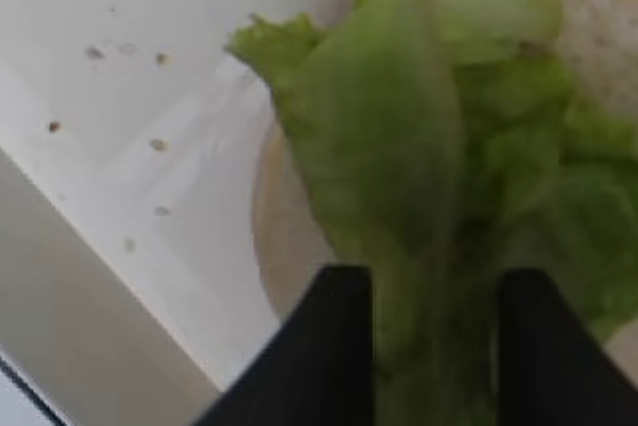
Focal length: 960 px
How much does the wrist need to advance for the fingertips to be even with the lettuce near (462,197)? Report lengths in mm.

approx. 12 mm

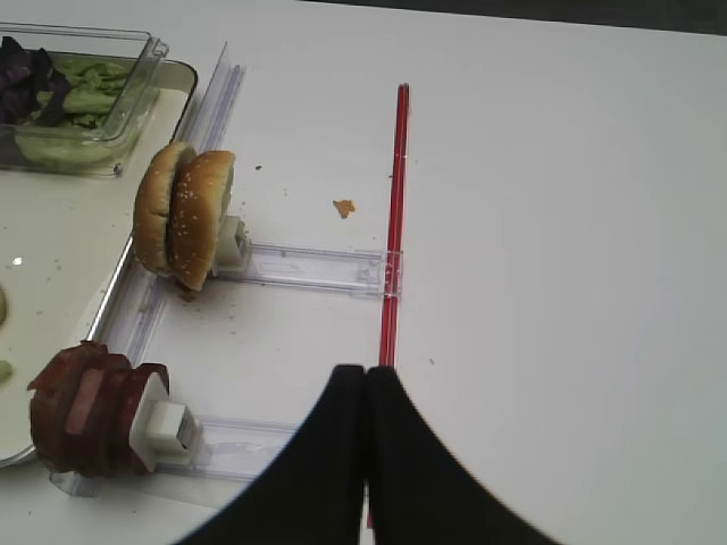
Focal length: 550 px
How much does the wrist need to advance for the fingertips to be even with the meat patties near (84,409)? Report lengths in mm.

approx. 132 mm

